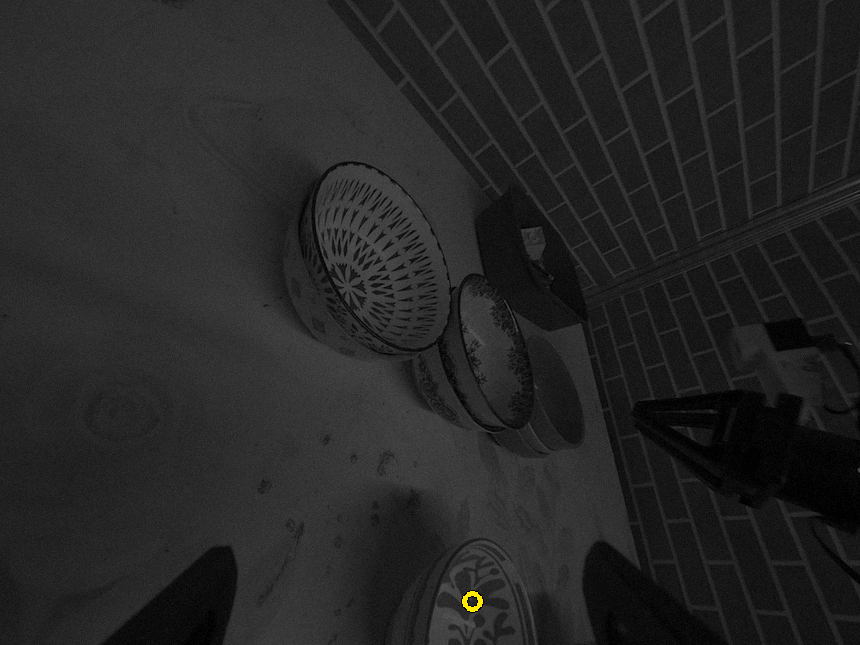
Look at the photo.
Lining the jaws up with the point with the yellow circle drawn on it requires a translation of 0.05 metres to the right and 0.17 metres down.
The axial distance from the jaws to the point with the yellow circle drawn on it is 0.09 metres.
